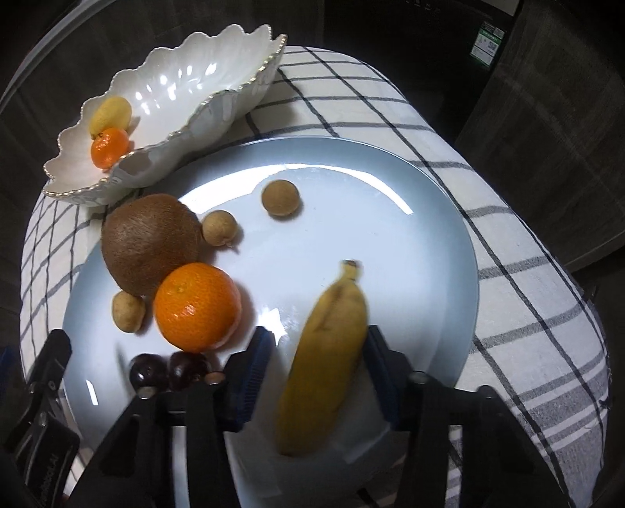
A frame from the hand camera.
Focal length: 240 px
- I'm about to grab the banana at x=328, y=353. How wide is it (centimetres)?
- 2.8cm
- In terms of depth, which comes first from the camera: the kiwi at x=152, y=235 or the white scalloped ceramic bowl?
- The kiwi
